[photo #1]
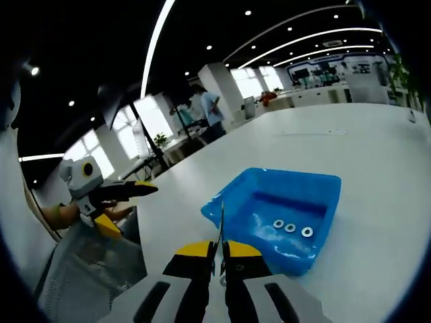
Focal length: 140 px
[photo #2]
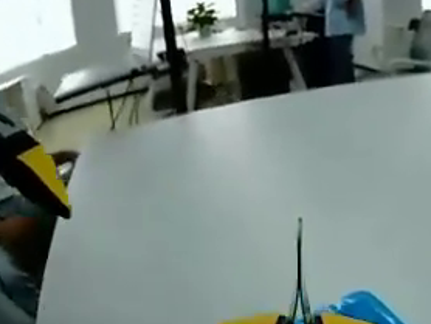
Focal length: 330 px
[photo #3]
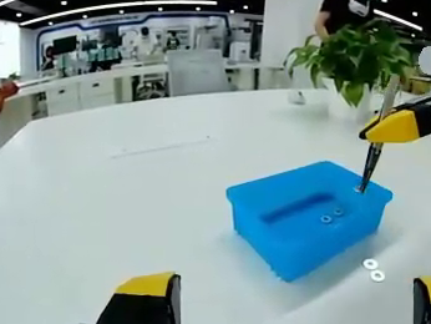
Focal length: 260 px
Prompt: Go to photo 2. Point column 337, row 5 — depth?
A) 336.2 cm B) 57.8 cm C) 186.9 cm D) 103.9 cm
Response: C

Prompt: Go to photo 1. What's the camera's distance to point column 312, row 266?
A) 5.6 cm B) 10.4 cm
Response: B

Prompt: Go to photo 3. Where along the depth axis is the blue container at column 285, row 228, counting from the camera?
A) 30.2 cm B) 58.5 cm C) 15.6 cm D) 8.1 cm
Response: A

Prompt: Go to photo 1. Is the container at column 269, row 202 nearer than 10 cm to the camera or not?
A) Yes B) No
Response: B

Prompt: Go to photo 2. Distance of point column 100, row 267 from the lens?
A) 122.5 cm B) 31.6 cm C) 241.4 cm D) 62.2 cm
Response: B

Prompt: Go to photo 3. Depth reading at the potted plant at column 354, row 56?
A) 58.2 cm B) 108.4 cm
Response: A

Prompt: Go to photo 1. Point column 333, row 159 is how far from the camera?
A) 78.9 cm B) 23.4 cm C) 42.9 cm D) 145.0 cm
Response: B

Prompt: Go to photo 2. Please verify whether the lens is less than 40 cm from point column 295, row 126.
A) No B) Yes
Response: A

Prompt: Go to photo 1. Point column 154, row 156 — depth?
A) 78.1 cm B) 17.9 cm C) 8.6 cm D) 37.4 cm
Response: A

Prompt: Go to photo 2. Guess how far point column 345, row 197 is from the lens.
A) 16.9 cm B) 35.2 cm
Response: B

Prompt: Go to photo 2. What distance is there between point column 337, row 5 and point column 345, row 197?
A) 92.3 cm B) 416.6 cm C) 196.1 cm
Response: C

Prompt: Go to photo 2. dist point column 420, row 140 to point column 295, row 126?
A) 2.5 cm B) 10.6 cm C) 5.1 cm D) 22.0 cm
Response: D

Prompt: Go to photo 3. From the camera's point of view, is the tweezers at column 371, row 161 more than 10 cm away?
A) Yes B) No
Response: A

